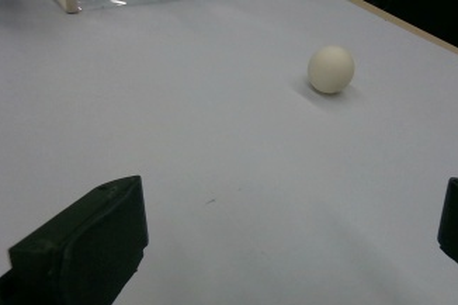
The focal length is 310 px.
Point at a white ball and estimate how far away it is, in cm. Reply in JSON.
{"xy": [332, 59], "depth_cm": 24.9}
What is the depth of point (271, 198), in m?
0.182
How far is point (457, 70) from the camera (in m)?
0.346
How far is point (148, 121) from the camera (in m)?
0.210
